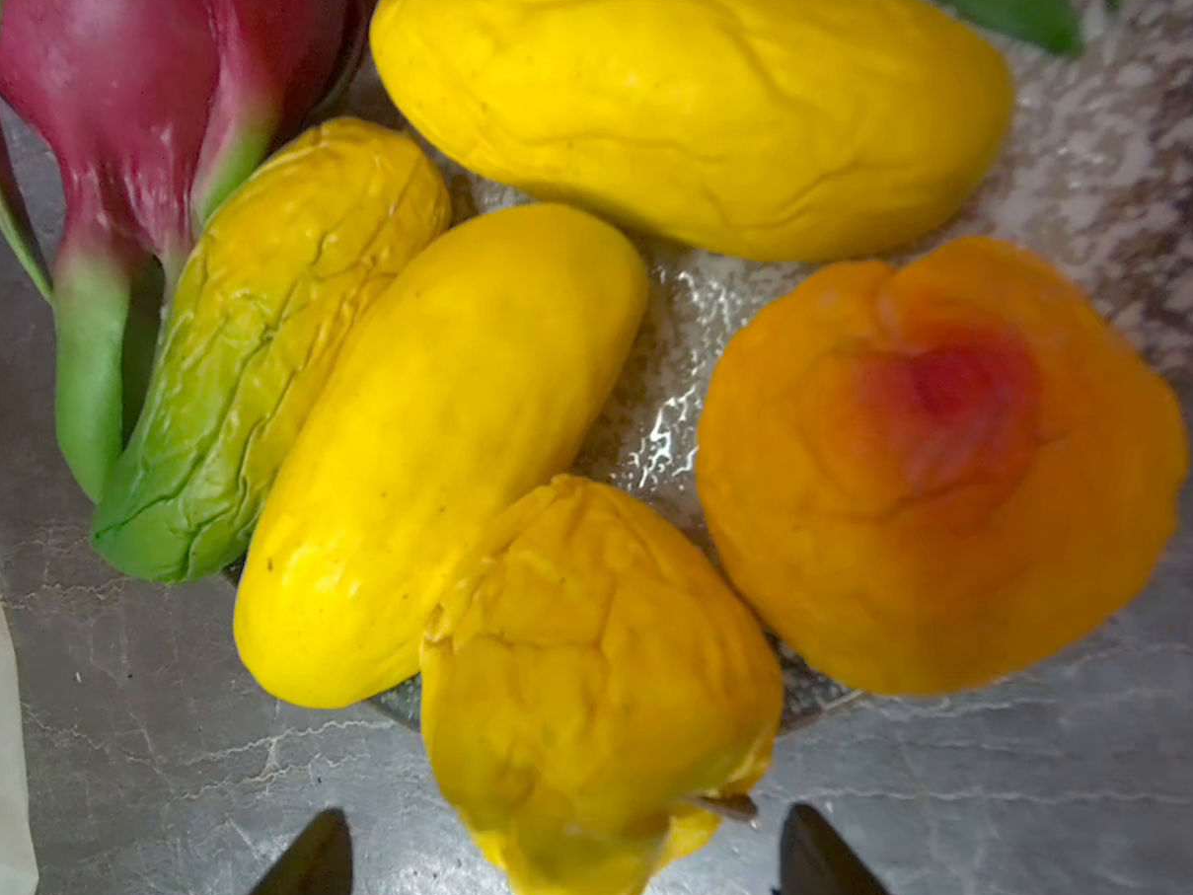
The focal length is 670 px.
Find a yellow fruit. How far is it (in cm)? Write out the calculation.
Position in the image: (602, 681)
Endpoints: (453, 804), (722, 580)
Span in pixels = √((722 − 453)² + (804 − 580)²) = 350 px
Real span ≈ 5.4 cm
Depth = focal length × real span / span in pixels = 670 × 5.4 / 350 = 10.3 cm
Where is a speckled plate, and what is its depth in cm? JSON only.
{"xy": [1122, 187], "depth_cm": 12.5}
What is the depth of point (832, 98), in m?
0.109
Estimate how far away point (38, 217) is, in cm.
25.0
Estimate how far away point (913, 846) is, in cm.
15.1
